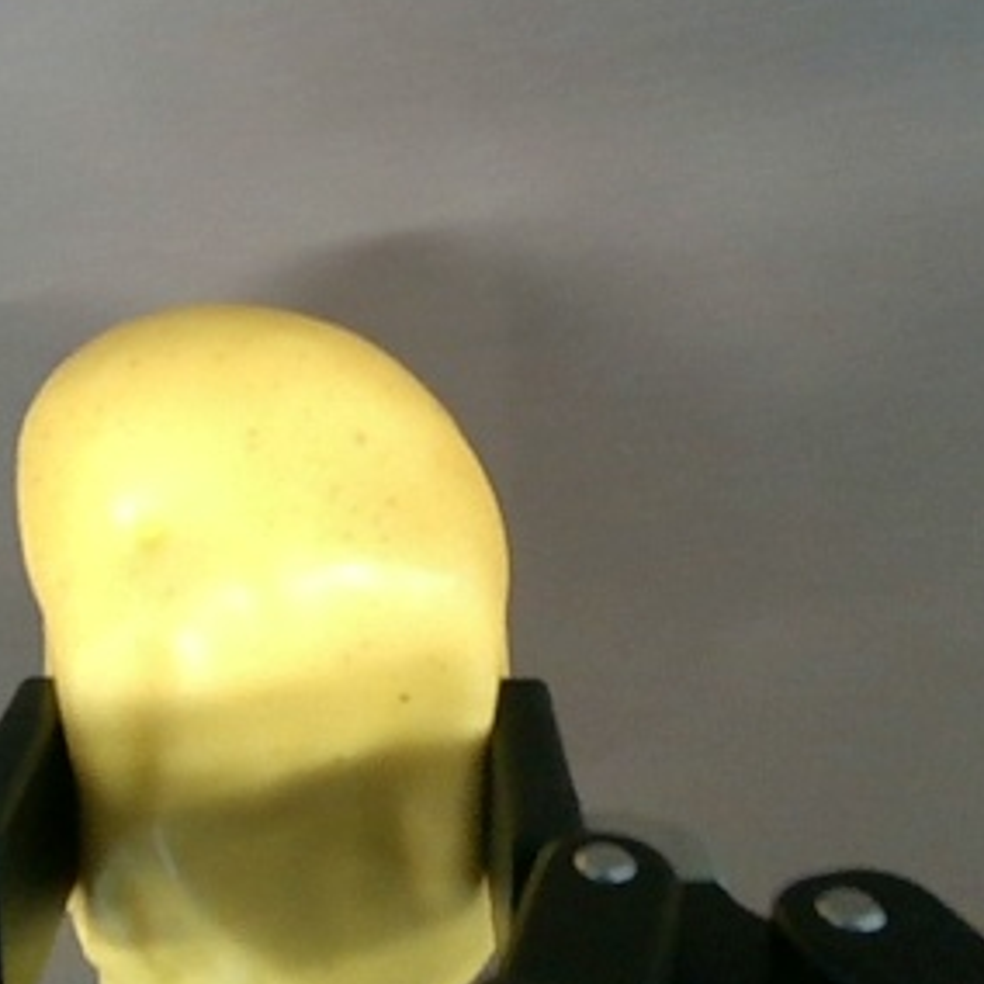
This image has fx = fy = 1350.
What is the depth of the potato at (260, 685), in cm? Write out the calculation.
Physical span ≈ 4.7 cm
Edges: (63, 713), (502, 651)
Apparent span = sqrt((502 - 63)^2 + (713 - 651)^2) = 443 px
Depth = focal length * physical span / apparent span = 1350 * 4.7 / 443 = 14.3 cm
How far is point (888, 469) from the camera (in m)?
0.213
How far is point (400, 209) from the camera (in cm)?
20.2
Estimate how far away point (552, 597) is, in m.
0.217
